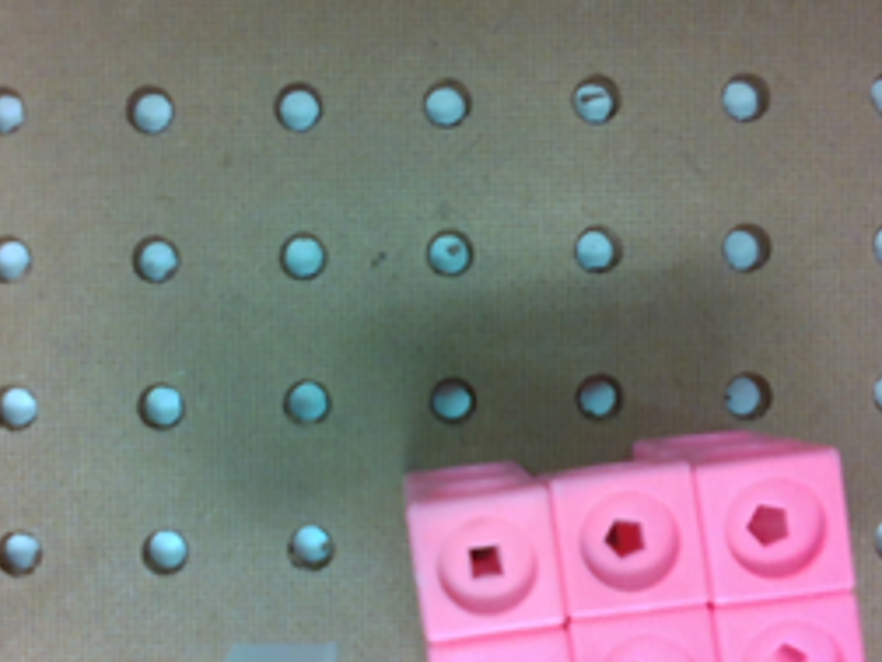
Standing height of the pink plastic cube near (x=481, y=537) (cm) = 4.0
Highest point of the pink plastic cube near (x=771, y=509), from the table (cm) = 4.0
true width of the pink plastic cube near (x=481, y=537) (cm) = 1.9
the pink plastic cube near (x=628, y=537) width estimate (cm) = 1.8
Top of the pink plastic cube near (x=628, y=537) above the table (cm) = 4.1
